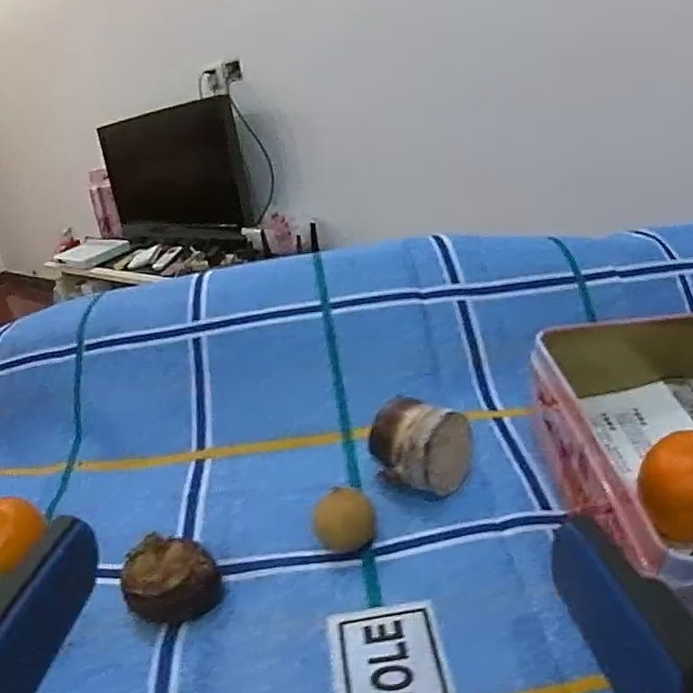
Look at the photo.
in this photo, which way does the small tan fruit seen at (345, 519) have to slide to end up at the cloth seen at (186, 405): right or left?
A) left B) right
A
Does the small tan fruit seen at (345, 519) measure less than 5 centimeters in width?
A) Yes B) No
A
Up or down: where is the cloth seen at (186, 405) in the image relative to the small tan fruit seen at (345, 519)?
A) up B) down
A
